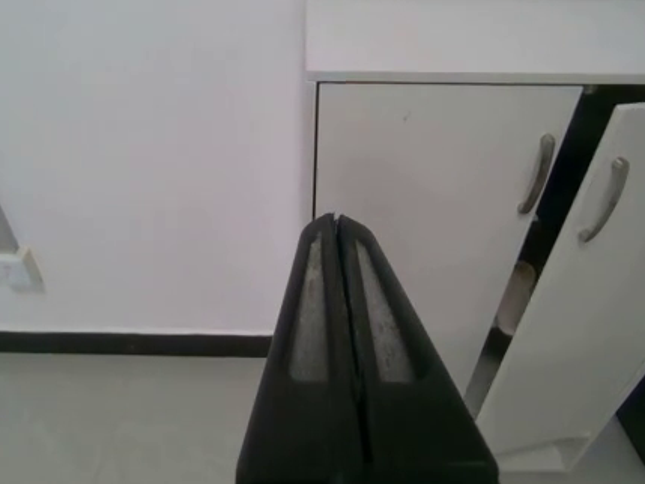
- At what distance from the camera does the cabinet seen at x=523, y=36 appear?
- 18.1 in
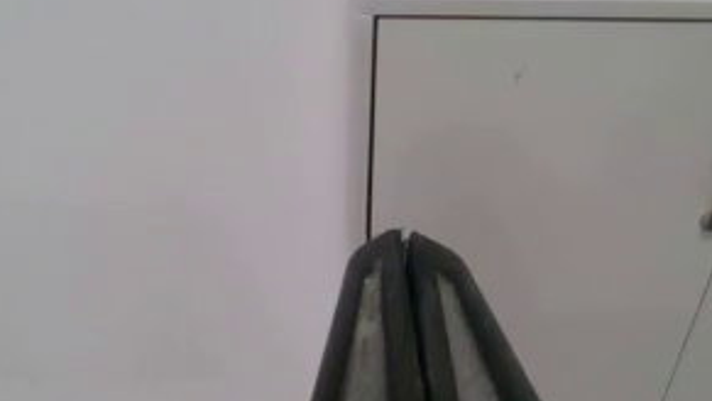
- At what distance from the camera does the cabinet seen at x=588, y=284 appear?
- 19.2 in
